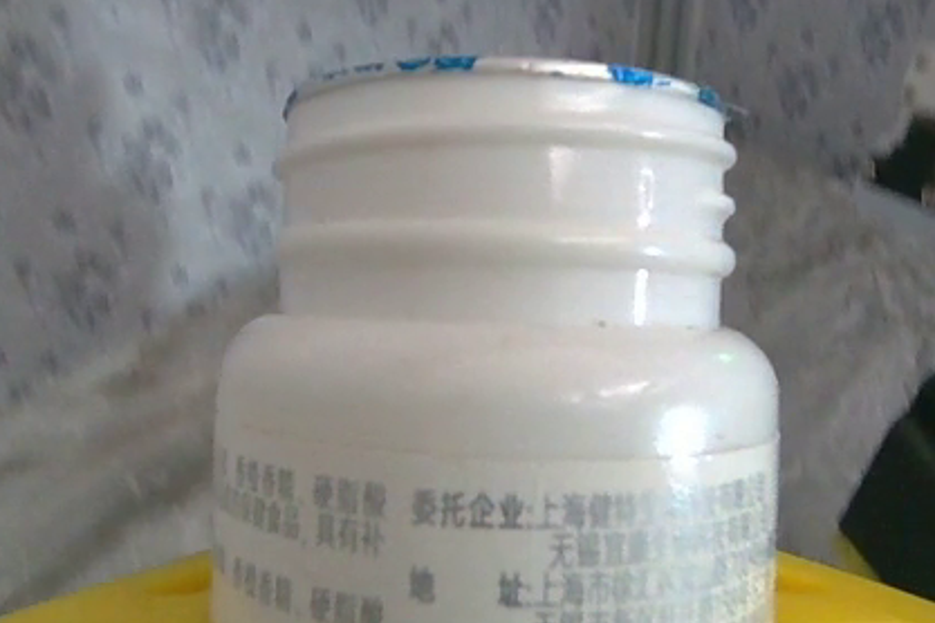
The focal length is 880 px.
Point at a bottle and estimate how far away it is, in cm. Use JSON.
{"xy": [496, 460], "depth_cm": 5.0}
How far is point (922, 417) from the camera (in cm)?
20.2
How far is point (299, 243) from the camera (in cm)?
6.1
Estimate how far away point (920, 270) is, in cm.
57.6
